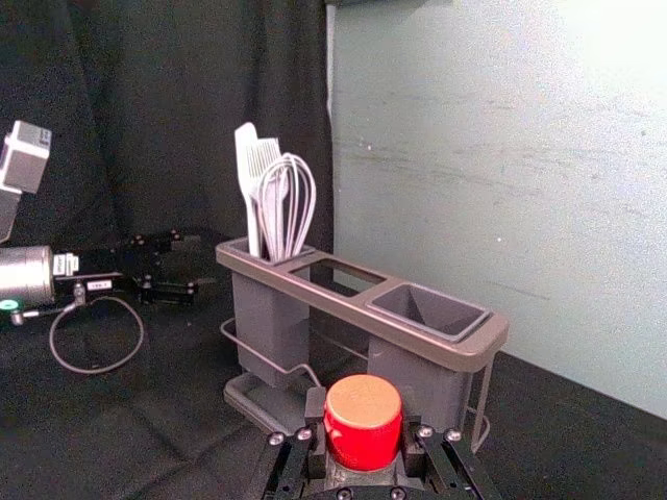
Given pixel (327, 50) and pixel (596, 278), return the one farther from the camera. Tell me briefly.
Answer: Pixel (327, 50), I'd say.
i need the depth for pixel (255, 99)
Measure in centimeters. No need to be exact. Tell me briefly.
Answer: Roughly 91 cm from the viewpoint.
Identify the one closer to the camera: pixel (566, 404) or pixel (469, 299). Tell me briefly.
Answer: Pixel (566, 404), by the look of it.
